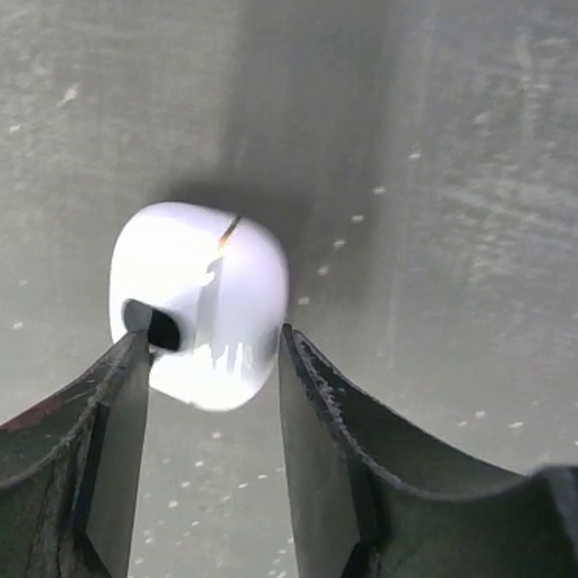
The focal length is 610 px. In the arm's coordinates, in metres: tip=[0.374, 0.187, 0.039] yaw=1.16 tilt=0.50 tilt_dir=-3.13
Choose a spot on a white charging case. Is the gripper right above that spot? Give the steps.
White charging case: pixel (201, 274)
Spot straight below the gripper: (214, 342)
Offset right in the image ≈ -0.004 m
Offset up in the image ≈ 0.017 m
Image right, in the arm's axes = (cos(yaw), sin(yaw)) = (cos(1.16), sin(1.16)) = (0.399, 0.917)
Image up, in the arm's axes = (-sin(yaw), cos(yaw)) = (-0.917, 0.399)
Move = offset right · image right + offset up · image up = -0.004 · (0.399, 0.917) + 0.017 · (-0.917, 0.399) = (-0.017, 0.003) m
Target = tip + move = (0.374, 0.187) + (-0.017, 0.003) = (0.357, 0.190) m
Distance to move = √((-0.017)² + 0.003²) = 0.017 m
Lined up (within 0.02 m)? 0.017 < 0.02, so yes
